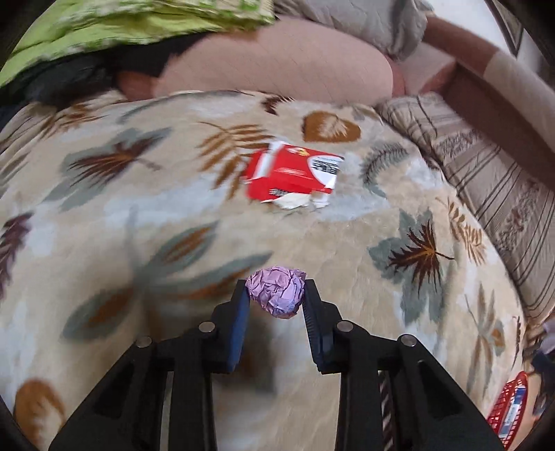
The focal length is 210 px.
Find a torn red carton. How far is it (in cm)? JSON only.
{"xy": [293, 173], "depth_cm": 18.7}
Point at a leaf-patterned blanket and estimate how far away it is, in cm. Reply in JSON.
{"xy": [138, 215], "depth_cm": 14.3}
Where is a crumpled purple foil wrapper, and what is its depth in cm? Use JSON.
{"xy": [276, 291], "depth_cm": 10.6}
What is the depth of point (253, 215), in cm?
17.7
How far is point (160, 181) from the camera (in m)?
0.170
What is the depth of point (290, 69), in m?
0.356
